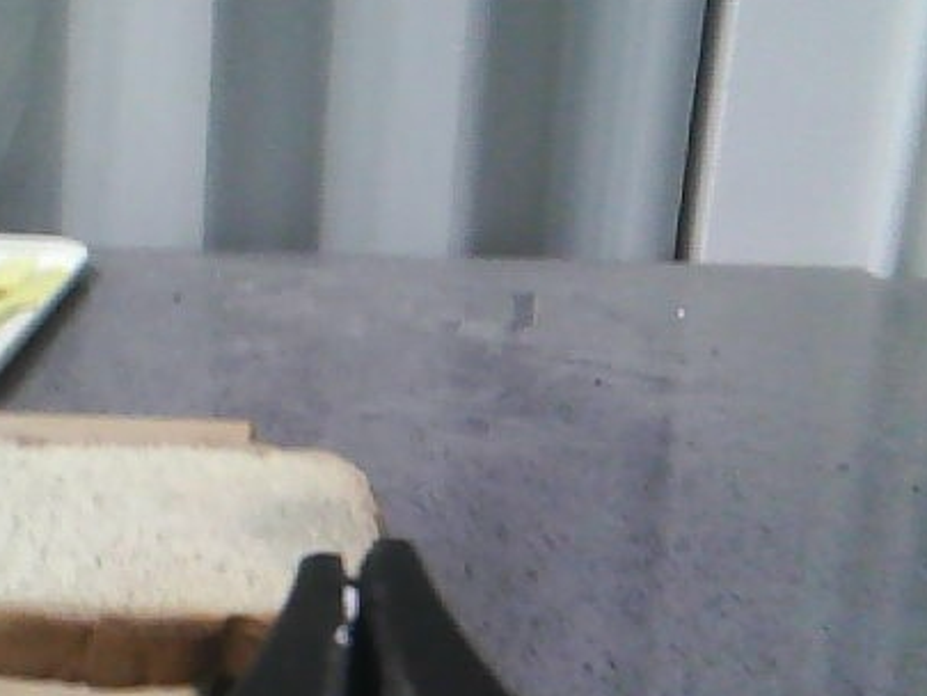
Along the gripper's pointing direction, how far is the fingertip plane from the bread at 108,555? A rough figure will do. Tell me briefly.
Close to 16 centimeters.
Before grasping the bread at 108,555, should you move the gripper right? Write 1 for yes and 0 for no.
0
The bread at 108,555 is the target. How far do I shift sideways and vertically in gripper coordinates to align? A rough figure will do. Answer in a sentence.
Move 7 centimeters left and 9 centimeters down.
